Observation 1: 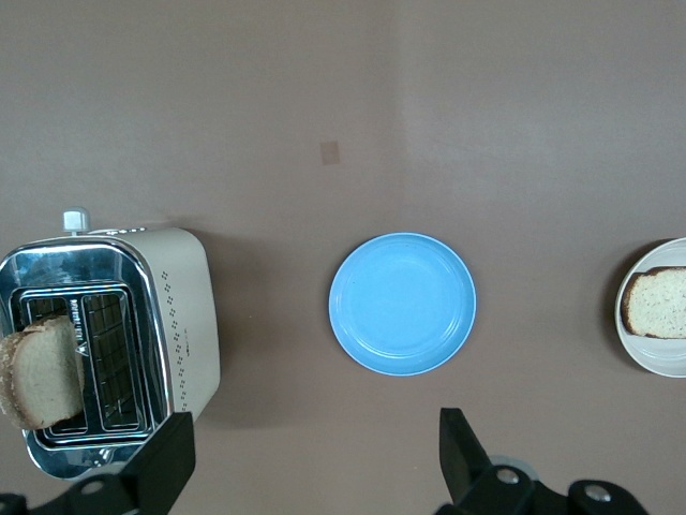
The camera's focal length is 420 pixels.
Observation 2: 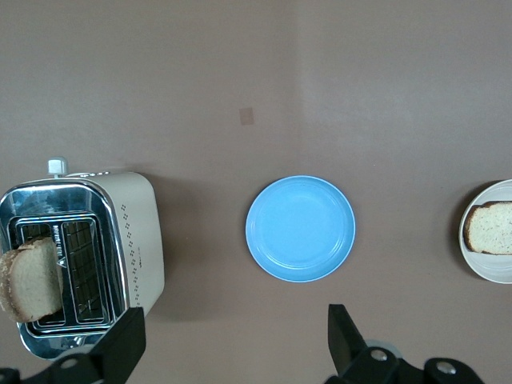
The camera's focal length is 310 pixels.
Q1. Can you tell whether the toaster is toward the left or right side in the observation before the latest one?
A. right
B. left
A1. B. left

